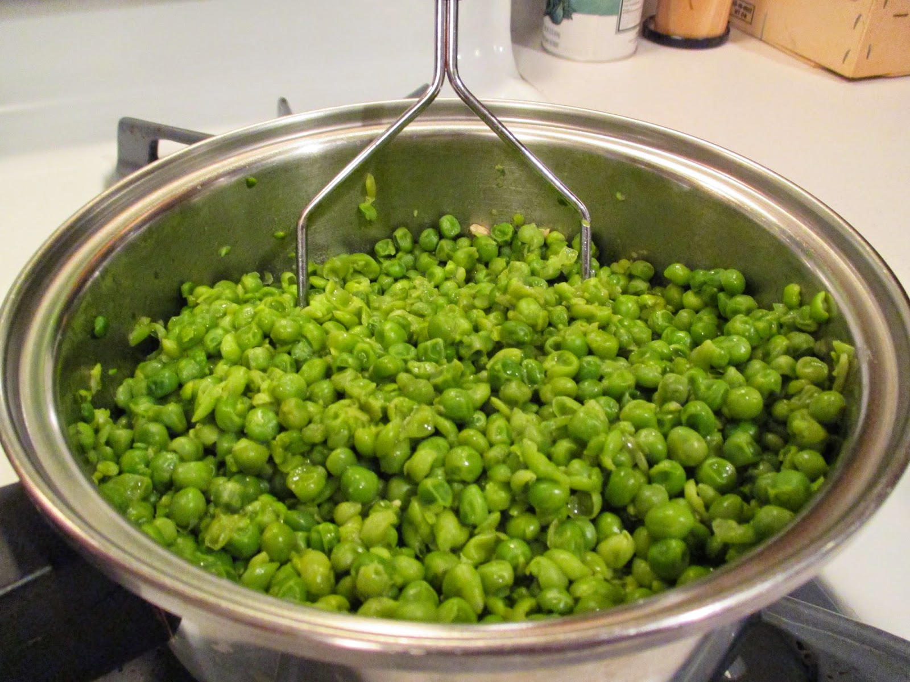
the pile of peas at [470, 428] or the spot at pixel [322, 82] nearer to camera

pile of peas at [470, 428]

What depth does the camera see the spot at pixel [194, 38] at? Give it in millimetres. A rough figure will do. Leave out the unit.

403

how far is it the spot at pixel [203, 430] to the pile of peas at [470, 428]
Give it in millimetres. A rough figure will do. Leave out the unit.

71

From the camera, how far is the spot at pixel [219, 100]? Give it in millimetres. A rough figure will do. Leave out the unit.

411

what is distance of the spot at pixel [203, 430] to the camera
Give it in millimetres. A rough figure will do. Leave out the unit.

302

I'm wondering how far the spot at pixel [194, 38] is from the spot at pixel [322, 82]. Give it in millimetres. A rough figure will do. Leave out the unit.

49

